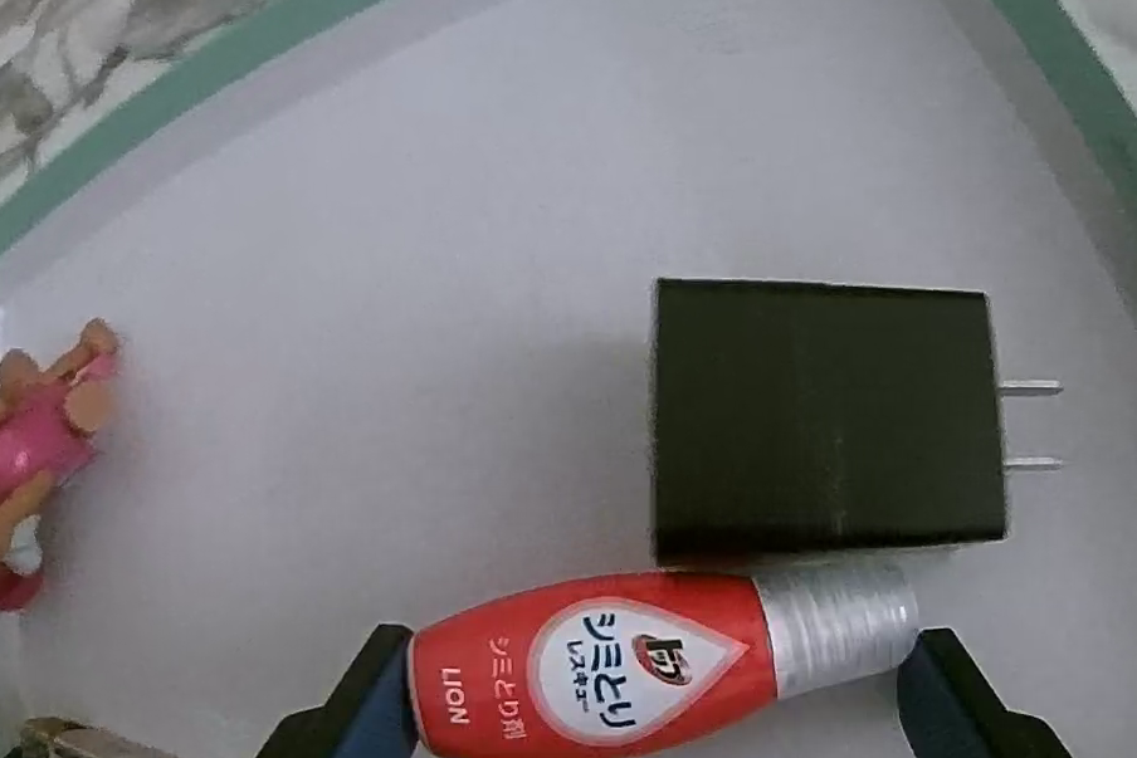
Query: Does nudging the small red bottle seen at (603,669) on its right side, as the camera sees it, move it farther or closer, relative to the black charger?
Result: Farther.
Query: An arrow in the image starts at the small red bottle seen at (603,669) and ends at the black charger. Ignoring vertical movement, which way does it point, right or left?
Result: Right.
